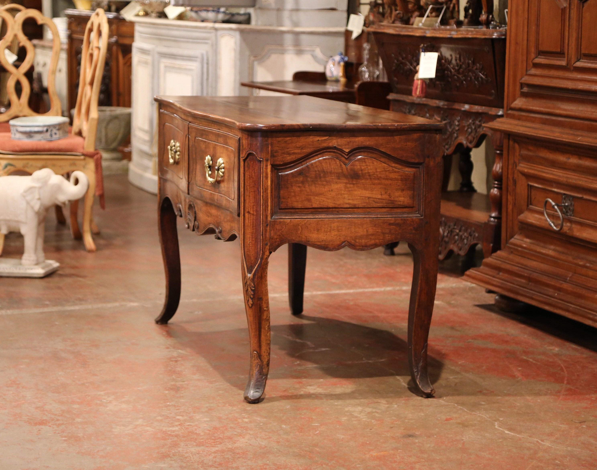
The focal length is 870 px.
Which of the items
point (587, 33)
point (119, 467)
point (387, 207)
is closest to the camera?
point (119, 467)

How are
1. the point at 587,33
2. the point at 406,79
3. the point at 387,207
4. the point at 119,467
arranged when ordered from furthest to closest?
the point at 406,79
the point at 587,33
the point at 387,207
the point at 119,467

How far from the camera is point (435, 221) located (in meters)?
2.63

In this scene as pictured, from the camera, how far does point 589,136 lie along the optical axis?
3188 mm

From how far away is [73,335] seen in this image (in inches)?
128

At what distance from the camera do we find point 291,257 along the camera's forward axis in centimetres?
353

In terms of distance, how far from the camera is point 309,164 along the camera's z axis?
2508 mm

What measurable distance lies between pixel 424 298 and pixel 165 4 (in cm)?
455

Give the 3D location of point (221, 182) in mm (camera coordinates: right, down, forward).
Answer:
(-237, -160, 2668)

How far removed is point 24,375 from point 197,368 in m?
0.56

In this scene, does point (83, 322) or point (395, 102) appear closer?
point (83, 322)

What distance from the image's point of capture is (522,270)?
356 cm

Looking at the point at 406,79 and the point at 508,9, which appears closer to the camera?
the point at 508,9

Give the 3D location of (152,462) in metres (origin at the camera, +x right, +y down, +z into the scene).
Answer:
(-0.37, 0.58, 2.22)

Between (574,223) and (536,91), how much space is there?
563 mm

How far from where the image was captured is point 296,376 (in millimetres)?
2881

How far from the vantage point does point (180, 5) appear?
597 cm

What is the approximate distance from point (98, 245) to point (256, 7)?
6.88 feet

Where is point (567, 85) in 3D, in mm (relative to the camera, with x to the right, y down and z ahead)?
(1020, -567, 3291)

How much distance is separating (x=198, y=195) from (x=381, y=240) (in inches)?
25.6

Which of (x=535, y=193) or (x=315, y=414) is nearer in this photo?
(x=315, y=414)

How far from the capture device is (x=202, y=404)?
2.62 m

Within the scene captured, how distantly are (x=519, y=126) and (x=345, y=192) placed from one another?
1.29m
